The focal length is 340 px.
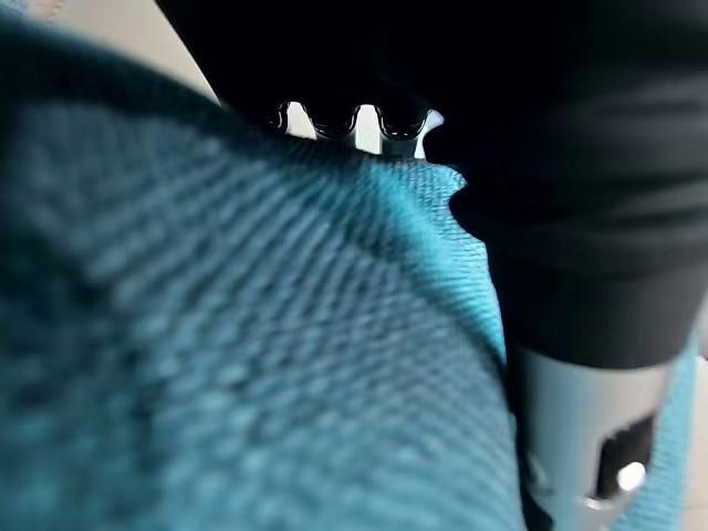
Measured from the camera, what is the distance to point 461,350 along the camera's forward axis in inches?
2.87

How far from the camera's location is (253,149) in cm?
7.4

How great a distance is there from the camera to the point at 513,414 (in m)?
0.080

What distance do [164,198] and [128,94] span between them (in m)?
0.023

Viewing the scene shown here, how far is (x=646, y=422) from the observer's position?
70 mm

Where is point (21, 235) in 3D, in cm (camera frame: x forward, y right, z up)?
(4.1, -4.1, 0.6)

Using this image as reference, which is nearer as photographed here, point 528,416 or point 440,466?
point 440,466

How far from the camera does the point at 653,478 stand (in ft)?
0.304

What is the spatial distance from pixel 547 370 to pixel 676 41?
0.179 feet

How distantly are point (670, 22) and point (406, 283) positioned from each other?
0.178 ft

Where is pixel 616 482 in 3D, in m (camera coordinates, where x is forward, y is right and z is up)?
(0.074, 0.055, -0.042)

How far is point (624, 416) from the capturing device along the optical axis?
6.8 centimetres

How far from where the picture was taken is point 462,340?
75 mm

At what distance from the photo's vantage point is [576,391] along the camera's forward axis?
0.222ft

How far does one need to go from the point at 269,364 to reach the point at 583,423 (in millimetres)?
63

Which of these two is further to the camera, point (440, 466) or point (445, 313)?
point (445, 313)

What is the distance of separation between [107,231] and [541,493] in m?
0.098

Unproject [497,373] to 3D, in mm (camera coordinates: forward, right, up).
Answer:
(78, 30, -20)

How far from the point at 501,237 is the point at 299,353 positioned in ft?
0.138

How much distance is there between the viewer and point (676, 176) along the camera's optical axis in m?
0.049

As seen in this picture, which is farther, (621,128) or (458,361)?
(458,361)
